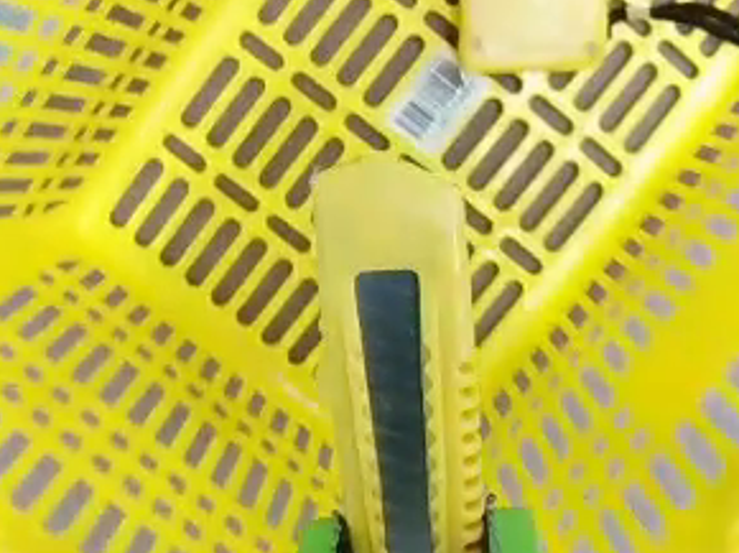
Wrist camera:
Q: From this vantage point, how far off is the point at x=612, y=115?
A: 37.8 centimeters.
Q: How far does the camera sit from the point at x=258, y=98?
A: 37.5 centimeters.
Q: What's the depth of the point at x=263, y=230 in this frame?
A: 38.5 centimeters.
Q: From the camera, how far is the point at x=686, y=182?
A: 36.2 centimeters.
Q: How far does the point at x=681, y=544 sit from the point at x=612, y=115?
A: 20.5 centimeters.
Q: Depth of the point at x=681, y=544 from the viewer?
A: 22.9 centimeters.
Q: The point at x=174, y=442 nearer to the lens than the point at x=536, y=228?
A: Yes.
